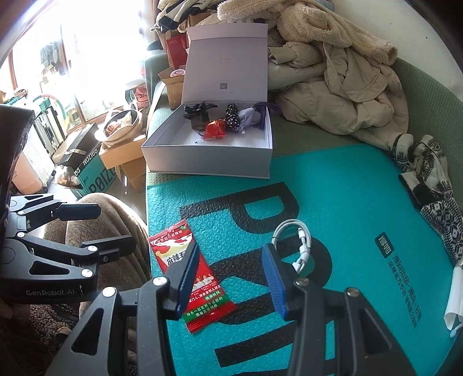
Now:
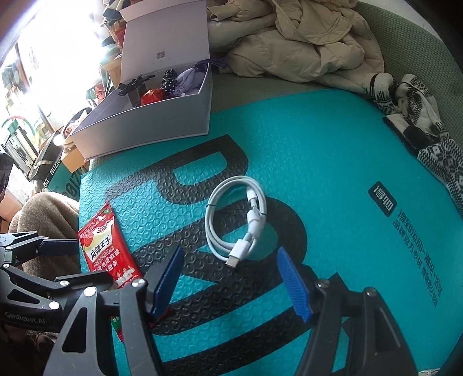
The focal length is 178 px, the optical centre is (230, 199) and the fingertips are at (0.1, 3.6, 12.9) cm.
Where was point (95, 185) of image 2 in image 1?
[167, 200]
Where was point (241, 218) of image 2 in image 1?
[293, 248]
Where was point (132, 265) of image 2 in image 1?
[211, 274]
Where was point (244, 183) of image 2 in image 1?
[297, 225]
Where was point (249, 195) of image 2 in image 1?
[300, 234]
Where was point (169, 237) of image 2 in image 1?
[243, 256]
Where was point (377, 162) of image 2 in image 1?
[386, 216]
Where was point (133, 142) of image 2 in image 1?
[205, 170]
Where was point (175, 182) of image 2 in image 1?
[247, 215]
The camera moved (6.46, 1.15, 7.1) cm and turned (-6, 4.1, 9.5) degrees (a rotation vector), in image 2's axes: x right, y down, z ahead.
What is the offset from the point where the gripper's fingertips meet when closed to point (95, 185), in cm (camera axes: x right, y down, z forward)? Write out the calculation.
In image 1: (167, 200)
Lens distortion: too large to triangulate
Depth by eye ≈ 19.2 cm
Right of the camera ≈ -18.4 cm
Down from the camera ≈ -2.0 cm
From the fingertips = (right, down, depth) − fingertips = (-18.4, -2.0, 19.2) − (0.1, 3.6, 12.9) = (-18.5, -5.6, 6.3) cm
Would closing now pinch that exact spot? no
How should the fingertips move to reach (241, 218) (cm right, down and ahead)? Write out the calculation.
In image 1: (293, 248)
Lens distortion: too large to triangulate
Depth by eye ≈ 15.5 cm
Right of the camera = (x − centre x) × depth / focal length = (241 − 230) × 15.5 / 178 = 1.0 cm
Down from the camera = (y − centre y) × depth / focal length = (218 − 199) × 15.5 / 178 = 1.7 cm
From the fingertips = (right, down, depth) − fingertips = (1.0, 1.7, 15.5) − (0.1, 3.6, 12.9) = (0.9, -1.9, 2.6) cm
Would closing now pinch that exact spot? no
